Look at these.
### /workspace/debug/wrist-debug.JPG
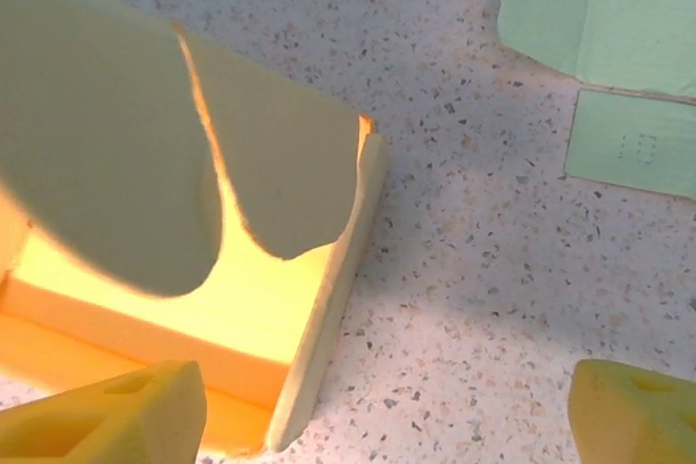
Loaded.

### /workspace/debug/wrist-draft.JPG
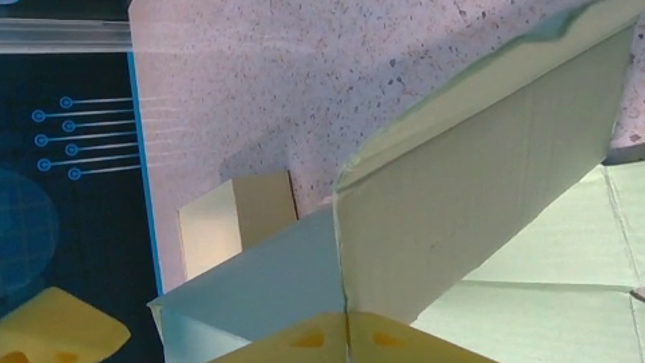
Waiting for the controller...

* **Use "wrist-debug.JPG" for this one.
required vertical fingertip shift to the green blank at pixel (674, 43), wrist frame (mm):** 37 up
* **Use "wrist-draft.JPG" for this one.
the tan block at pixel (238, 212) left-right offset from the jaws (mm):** 65 to the left
